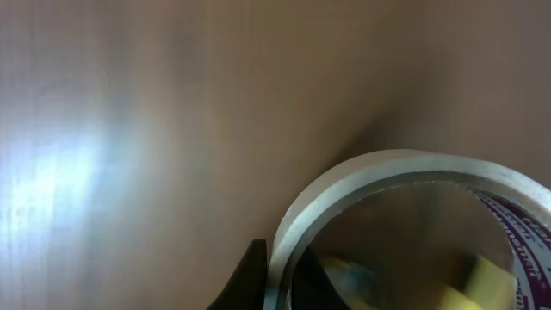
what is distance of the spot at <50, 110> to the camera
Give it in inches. It's about 6.4 in away.
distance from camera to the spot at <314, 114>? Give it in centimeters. Maybe 20.7 cm.
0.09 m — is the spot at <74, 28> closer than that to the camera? no
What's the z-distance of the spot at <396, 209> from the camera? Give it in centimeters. It's 22.1 cm away.
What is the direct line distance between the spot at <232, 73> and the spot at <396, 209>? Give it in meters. ~0.162 m
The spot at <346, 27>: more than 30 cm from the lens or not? no
